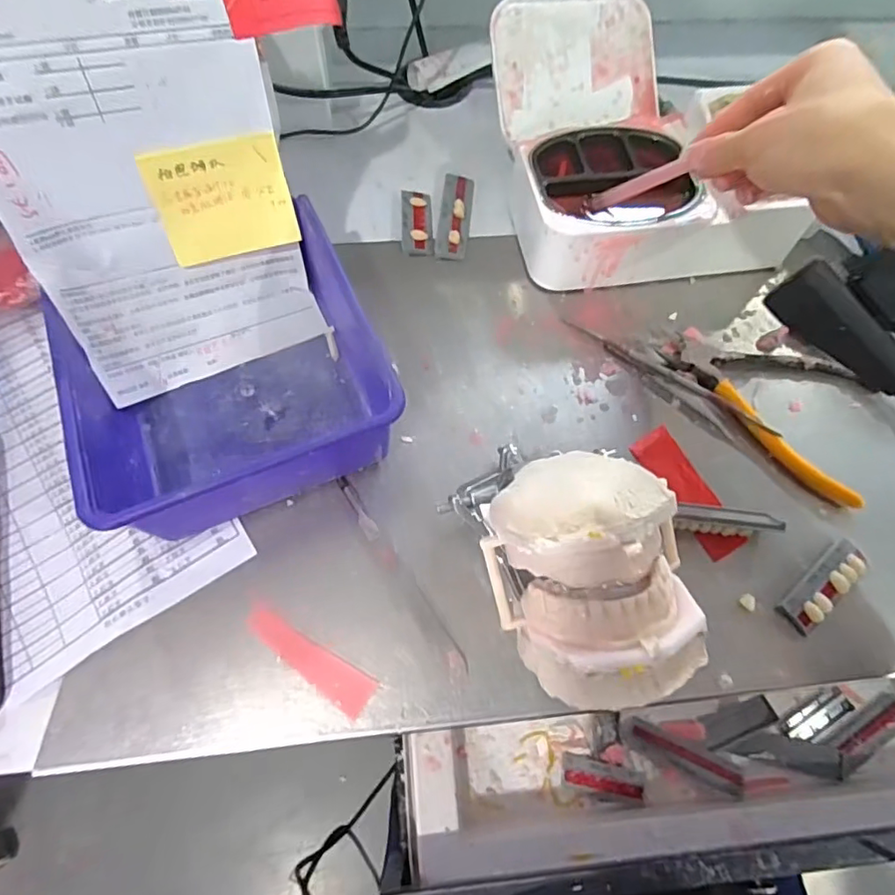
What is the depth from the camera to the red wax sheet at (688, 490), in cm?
33.3
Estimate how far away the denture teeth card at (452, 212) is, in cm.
41.9
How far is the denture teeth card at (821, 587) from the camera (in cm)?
31.1
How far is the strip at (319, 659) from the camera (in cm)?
28.7
